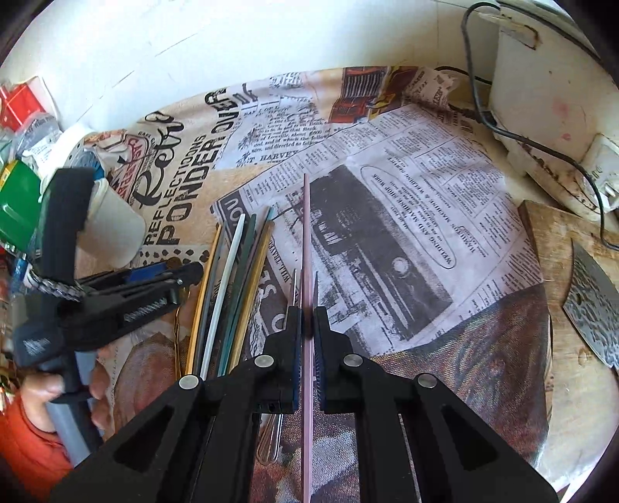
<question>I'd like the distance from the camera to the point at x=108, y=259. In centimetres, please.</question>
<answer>Looks like 23.0 cm.</answer>
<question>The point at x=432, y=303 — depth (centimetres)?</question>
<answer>It's about 16.0 cm away.</answer>
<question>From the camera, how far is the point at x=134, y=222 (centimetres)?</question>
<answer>Roughly 24.8 cm.</answer>
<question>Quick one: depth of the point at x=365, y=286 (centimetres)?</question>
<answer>It's roughly 17.9 cm from the lens.</answer>
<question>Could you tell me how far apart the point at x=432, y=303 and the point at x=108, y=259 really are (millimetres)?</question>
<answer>They're about 352 mm apart.</answer>
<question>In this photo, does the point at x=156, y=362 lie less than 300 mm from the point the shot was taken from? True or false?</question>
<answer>true</answer>
